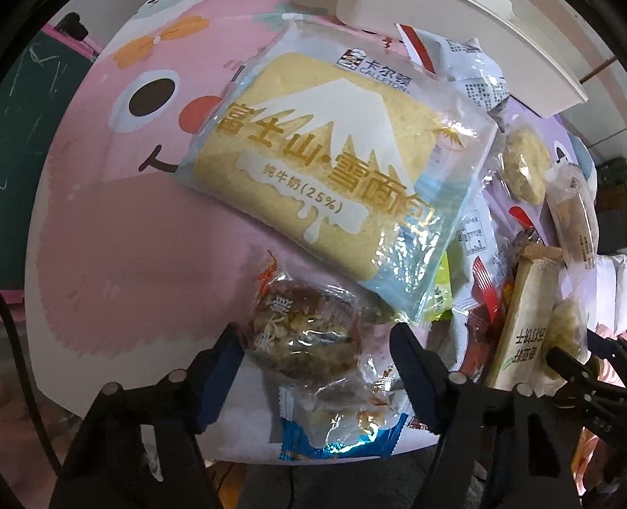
> Point x=269, y=123 — depth? In cm, please.
9.5 centimetres
> How far is the brown pastry packet at x=308, y=337 from point x=116, y=360? In cm, please.
12.4 centimetres
> Point to the tabletop.
x=112, y=247
> Does the photo show a large bread pack?
Yes
